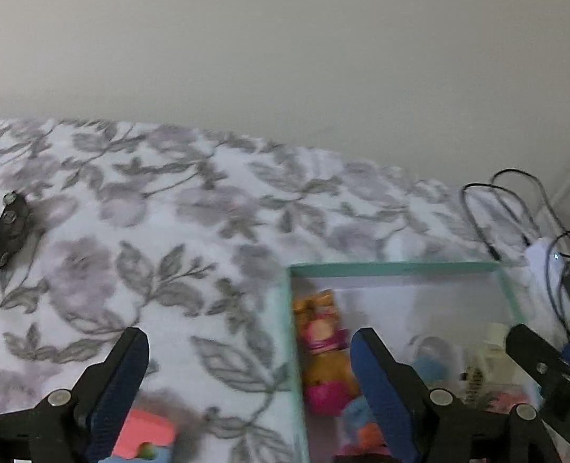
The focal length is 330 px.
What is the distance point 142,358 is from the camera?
0.10 metres

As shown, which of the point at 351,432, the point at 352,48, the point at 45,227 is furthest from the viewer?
the point at 352,48

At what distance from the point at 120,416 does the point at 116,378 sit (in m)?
0.01

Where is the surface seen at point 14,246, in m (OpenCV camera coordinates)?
(-0.219, 0.009, 0.198)

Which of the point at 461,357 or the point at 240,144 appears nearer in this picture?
the point at 461,357

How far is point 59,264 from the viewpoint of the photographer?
8.35 inches

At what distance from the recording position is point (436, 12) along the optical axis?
0.903 feet

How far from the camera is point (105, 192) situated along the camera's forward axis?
26.8 centimetres

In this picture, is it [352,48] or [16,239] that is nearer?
[16,239]

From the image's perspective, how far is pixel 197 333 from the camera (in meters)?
0.21

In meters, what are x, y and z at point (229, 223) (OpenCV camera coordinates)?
(-0.046, -0.007, 0.272)

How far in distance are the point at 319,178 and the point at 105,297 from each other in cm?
23.6

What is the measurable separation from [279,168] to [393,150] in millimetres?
173

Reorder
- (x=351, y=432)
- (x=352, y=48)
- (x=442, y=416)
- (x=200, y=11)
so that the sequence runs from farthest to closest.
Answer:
(x=352, y=48) → (x=200, y=11) → (x=351, y=432) → (x=442, y=416)

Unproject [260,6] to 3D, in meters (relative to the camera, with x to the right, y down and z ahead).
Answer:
(-0.019, -0.237, 0.283)

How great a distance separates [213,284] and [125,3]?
32.0 centimetres

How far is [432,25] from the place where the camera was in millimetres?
287

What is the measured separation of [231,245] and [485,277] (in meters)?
0.26

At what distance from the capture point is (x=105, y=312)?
20.0cm

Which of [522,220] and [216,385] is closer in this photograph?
[216,385]

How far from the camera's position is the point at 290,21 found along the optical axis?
0.969 ft

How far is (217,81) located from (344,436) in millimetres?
365

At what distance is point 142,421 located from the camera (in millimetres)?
142
